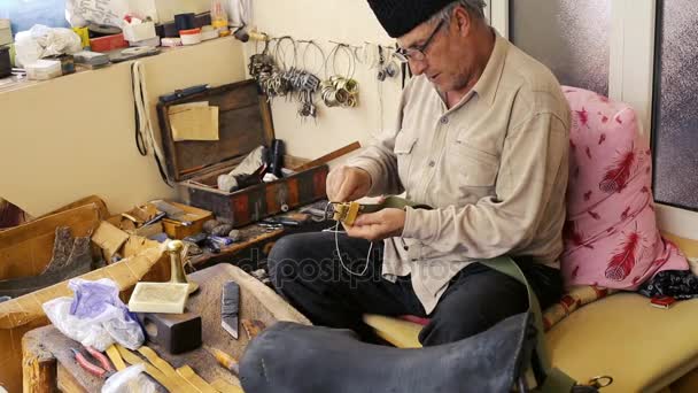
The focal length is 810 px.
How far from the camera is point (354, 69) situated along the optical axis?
3221 millimetres

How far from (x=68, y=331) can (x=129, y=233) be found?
1152 millimetres

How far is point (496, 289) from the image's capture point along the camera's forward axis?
6.15ft

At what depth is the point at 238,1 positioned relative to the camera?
3.65 metres

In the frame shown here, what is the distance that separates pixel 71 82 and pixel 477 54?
187cm

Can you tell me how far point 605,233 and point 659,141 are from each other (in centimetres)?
35

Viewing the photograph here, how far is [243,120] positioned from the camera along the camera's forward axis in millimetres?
3723

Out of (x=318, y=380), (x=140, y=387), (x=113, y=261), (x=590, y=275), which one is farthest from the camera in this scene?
(x=113, y=261)

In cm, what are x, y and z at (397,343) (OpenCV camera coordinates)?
(12, 36, 201)

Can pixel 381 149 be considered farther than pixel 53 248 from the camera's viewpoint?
No

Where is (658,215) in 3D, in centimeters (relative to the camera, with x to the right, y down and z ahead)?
(87, 5, 228)

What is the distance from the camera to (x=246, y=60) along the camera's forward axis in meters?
3.74

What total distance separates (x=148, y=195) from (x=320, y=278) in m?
1.61

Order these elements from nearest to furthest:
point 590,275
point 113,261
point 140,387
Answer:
point 140,387
point 590,275
point 113,261

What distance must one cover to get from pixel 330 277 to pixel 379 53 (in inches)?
46.2

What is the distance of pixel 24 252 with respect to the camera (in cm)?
302

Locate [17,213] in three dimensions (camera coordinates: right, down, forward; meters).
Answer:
(-1.30, 0.07, 3.17)

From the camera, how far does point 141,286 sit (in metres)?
2.06

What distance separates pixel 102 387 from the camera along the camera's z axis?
1.77 meters

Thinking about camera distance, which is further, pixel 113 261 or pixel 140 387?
pixel 113 261

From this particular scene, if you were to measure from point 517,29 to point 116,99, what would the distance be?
1.68 metres

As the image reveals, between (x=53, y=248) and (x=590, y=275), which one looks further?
(x=53, y=248)

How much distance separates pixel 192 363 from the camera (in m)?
1.86
